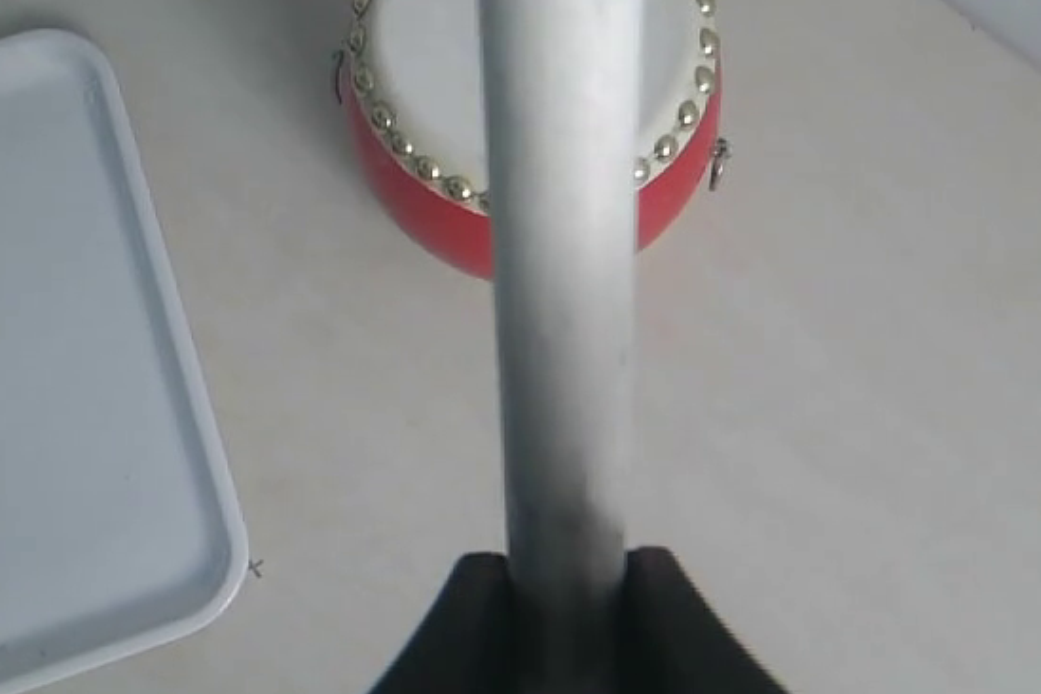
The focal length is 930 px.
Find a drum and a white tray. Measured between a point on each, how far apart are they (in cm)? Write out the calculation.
Drum: at (410, 91), depth: about 29.7 cm
White tray: at (93, 528), depth: about 37.2 cm
Offset in the image plane: about 20.3 cm
Depth offset = 37.2 - 29.7 = 7.5 cm
Total distance = sqrt(offset in the image plane^2 + depth offset^2) = sqrt(20.3^2 + 7.5^2) = 21.6 cm
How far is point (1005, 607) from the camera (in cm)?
38.2
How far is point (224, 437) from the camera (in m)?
0.38
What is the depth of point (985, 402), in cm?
39.8
